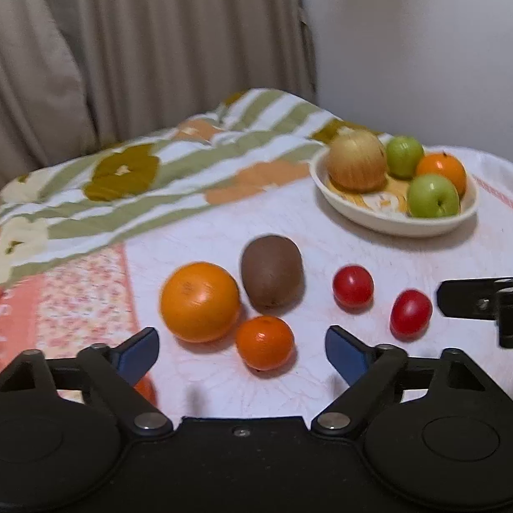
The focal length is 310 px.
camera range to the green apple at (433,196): 24cm
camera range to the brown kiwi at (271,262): 23cm
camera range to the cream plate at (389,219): 24cm
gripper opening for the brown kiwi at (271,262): 5cm
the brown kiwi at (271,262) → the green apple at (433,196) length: 17cm
